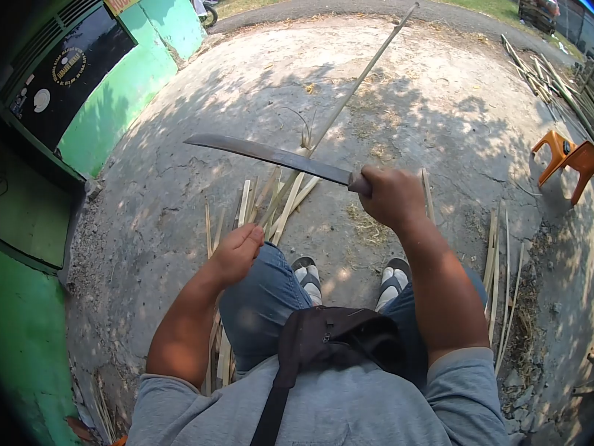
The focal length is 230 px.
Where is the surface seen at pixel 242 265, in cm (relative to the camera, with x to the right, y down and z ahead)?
(-7.7, 5.9, 31.4)

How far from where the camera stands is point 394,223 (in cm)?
31.6

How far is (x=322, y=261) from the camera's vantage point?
803 millimetres

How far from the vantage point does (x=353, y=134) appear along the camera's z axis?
993mm

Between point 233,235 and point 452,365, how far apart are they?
0.37 m

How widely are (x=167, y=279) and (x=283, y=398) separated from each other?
853mm

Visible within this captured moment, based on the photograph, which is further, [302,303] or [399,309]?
[302,303]

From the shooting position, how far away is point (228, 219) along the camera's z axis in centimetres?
92.6

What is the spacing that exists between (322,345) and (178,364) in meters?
0.21

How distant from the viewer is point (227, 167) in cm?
106.3

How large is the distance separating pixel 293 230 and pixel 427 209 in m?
0.53

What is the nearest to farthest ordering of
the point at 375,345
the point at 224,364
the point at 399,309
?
1. the point at 375,345
2. the point at 399,309
3. the point at 224,364

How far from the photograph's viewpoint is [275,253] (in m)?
0.47

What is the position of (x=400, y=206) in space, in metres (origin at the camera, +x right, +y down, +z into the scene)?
(0.148, -0.025, 0.305)

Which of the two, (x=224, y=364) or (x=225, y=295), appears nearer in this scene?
(x=225, y=295)

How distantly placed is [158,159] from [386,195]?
136.0 cm

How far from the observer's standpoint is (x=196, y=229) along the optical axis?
93.8 centimetres

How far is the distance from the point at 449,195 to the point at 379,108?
0.58 meters

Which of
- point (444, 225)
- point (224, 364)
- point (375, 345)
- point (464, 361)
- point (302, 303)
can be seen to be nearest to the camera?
point (464, 361)

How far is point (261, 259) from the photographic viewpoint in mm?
438

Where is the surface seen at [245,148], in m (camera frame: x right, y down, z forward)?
(-0.083, -0.117, 0.343)

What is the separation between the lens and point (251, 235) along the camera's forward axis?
0.34 metres

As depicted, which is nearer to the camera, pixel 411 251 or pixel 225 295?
pixel 411 251
